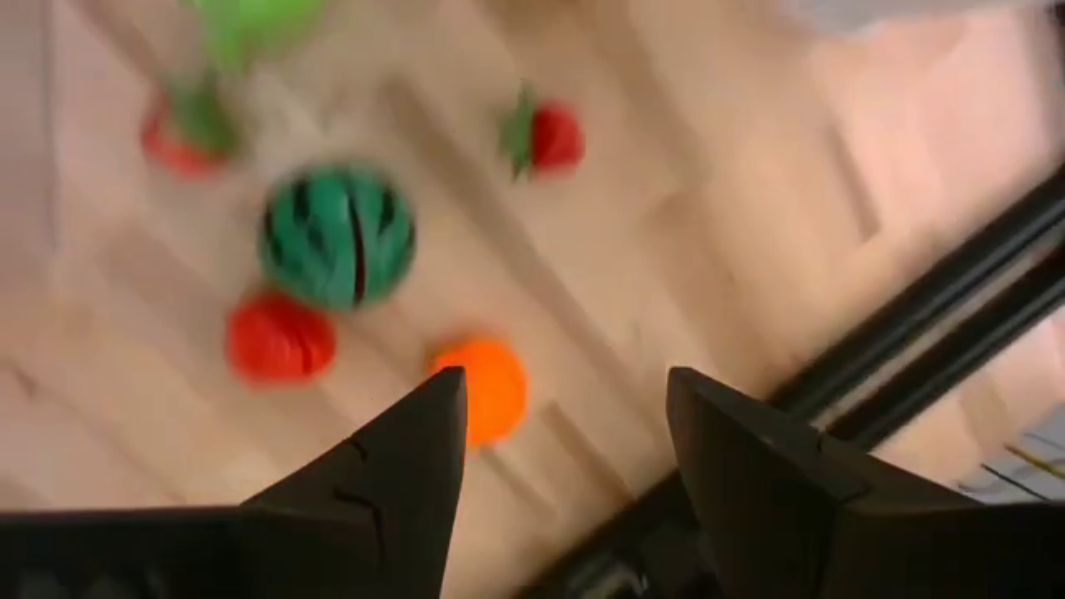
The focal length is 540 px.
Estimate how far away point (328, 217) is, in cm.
20.1
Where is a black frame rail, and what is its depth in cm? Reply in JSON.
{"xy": [932, 300], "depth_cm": 33.8}
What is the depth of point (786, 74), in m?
0.28
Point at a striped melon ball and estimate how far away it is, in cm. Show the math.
Location: (338, 233)
Opposite edges: (260, 238), (413, 238)
Span in the image = 413 - 260 = 153 px
Real span ≈ 5.7 cm
Depth = focal length × real span / span in the image = 540 × 5.7 / 153 = 20.1 cm
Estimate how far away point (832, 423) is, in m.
0.36
